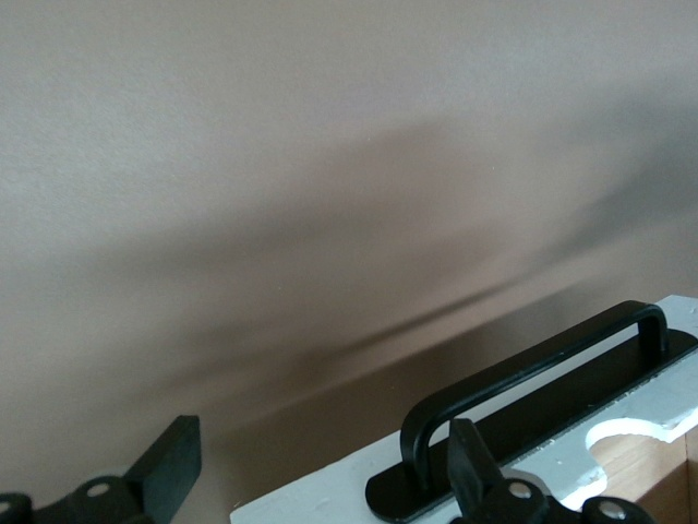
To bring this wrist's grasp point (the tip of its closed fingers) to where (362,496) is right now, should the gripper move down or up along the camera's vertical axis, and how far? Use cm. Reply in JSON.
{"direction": "down", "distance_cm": 4.5}

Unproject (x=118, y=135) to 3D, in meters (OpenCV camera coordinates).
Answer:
(-0.136, -0.076, 0.243)

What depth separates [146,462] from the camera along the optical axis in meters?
0.12

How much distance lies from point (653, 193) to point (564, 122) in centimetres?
16.0

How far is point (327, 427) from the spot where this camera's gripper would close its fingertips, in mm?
180

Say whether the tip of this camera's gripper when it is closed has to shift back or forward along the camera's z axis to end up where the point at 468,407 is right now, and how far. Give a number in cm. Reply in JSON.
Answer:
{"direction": "forward", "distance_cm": 3.5}

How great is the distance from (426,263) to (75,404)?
0.26 meters

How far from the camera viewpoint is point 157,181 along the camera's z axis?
0.26 m

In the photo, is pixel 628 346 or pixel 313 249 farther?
pixel 313 249

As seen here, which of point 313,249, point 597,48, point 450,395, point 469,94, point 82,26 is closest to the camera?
point 450,395

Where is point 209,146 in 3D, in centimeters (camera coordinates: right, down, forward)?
(-8.9, -7.5, 26.4)

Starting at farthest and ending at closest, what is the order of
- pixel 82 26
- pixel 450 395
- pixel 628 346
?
pixel 628 346, pixel 82 26, pixel 450 395

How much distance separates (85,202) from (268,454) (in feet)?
0.69

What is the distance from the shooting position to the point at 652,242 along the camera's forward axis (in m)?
0.47

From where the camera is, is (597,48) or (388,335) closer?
(388,335)

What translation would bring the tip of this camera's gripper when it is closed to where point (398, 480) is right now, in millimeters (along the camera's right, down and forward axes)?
(32, 38, 33)

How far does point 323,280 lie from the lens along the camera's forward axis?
0.31 meters

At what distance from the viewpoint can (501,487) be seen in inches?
4.15

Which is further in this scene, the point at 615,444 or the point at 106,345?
the point at 615,444

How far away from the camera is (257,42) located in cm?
26.6

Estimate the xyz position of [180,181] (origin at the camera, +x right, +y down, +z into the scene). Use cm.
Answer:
(-10.6, -5.2, 26.0)

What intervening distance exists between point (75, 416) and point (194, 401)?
0.225 feet

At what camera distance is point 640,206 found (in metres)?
0.45

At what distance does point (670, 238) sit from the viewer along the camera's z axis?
18.99 inches

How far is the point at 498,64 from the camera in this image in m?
0.34

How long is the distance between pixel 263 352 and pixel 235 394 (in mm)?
35

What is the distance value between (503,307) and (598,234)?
138mm
